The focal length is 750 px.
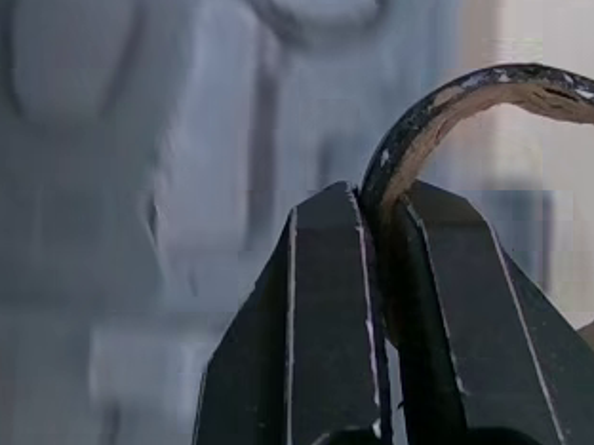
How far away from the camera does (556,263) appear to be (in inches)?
6.92

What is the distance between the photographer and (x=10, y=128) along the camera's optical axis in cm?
16.2

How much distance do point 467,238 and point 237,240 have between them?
9.1cm

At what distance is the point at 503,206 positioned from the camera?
15.6 centimetres

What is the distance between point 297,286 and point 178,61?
0.341ft

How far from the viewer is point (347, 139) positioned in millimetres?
163

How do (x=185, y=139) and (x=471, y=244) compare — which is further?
(x=185, y=139)

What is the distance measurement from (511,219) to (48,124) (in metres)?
0.102

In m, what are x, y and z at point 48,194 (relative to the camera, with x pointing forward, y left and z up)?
(0.162, 0.054, 0.006)

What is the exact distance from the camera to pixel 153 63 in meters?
0.163

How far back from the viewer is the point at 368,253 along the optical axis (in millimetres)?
74

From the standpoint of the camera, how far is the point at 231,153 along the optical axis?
0.161 meters

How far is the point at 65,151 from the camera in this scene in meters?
0.163

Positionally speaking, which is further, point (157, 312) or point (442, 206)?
point (157, 312)

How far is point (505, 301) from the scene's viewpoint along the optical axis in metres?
0.069

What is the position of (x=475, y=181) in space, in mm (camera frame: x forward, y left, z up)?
(158, -38, 9)

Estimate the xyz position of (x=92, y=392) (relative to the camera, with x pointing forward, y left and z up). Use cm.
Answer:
(16.0, 4.3, -3.6)

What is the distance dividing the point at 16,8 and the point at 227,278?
77mm

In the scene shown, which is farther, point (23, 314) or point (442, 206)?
point (23, 314)

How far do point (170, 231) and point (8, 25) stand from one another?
0.059m
